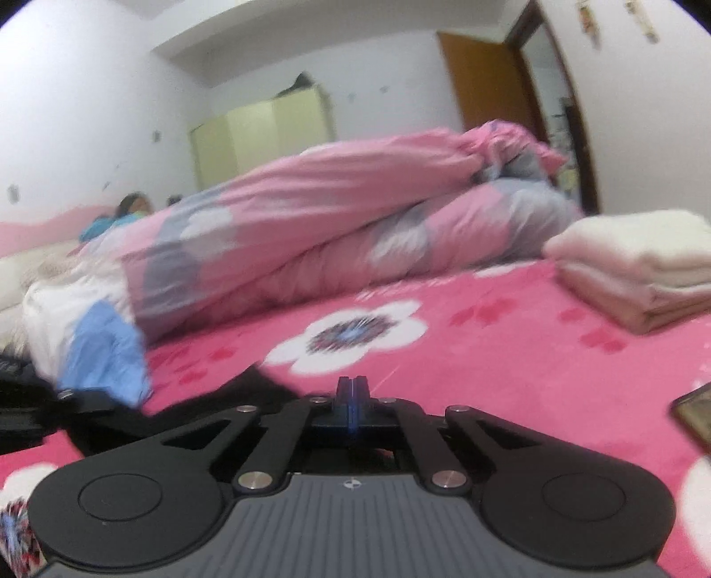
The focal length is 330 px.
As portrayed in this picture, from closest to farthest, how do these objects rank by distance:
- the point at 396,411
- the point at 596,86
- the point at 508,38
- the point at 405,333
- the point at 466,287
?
the point at 396,411 → the point at 405,333 → the point at 466,287 → the point at 596,86 → the point at 508,38

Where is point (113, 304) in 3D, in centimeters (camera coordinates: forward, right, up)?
(54.3, -48.2, 0.0)

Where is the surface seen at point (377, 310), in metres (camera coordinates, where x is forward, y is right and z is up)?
(0.585, 0.045, -0.010)

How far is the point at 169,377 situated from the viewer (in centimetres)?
48.3

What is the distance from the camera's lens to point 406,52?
2.14 meters

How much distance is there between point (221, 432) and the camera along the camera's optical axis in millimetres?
75

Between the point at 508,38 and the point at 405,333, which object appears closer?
the point at 405,333

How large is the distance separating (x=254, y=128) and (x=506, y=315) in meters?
2.29

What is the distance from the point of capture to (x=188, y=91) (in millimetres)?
2095

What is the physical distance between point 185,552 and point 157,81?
9.024ft

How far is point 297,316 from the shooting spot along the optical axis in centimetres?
66.2

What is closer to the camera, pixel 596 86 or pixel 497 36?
pixel 596 86

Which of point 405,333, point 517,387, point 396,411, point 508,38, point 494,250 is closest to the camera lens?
point 396,411

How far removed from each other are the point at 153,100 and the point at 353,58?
63.89 inches

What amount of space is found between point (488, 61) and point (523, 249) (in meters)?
2.23

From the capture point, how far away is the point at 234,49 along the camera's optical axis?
2.24 metres

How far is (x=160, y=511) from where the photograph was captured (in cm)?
4.3

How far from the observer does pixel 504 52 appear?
6.301 ft

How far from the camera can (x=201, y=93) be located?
7.507ft

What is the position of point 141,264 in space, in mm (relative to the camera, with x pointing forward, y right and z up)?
(619, -462, 87)

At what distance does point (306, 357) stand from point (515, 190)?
0.63m

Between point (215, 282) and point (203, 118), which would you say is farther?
point (203, 118)

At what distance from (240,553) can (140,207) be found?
5.594 ft
